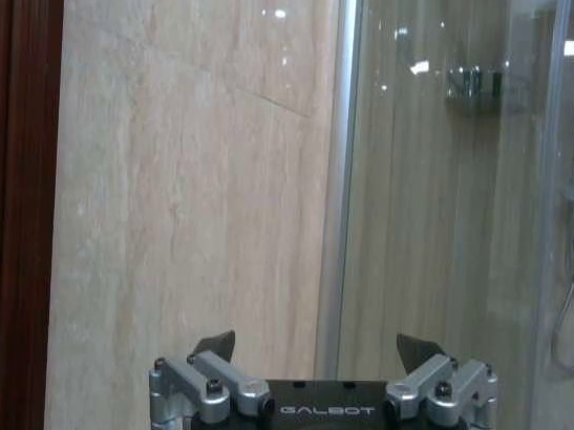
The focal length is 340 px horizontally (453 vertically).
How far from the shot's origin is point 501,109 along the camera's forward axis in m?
0.562

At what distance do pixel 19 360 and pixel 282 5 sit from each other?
1.797 ft

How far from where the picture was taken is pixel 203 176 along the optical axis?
0.519m

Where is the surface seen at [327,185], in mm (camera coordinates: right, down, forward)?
(88, -47, 726)

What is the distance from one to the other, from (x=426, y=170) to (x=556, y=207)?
0.206 metres

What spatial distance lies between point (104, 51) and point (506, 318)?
636 mm

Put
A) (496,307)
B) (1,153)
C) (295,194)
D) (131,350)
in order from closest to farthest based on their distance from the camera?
(1,153)
(131,350)
(496,307)
(295,194)

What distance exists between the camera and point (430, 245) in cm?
61.5

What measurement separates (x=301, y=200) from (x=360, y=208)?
0.426 feet

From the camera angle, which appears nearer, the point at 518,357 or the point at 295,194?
the point at 518,357

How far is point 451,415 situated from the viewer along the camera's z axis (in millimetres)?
111

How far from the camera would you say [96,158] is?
421 mm

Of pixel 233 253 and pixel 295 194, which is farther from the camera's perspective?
pixel 295 194

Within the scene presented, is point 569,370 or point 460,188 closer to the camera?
point 569,370

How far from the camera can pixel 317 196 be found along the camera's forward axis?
70.5cm

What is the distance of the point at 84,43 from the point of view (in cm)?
41.0

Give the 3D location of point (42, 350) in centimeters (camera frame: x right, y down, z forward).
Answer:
(-26.0, 10.9, 37.1)

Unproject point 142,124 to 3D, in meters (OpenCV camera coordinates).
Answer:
(-0.188, -0.088, 0.457)

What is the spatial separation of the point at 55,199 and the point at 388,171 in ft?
1.789

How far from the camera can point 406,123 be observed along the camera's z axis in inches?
26.19

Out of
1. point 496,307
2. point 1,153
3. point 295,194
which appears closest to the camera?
point 1,153

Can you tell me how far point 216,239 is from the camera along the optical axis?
539mm

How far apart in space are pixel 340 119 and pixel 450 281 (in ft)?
1.087
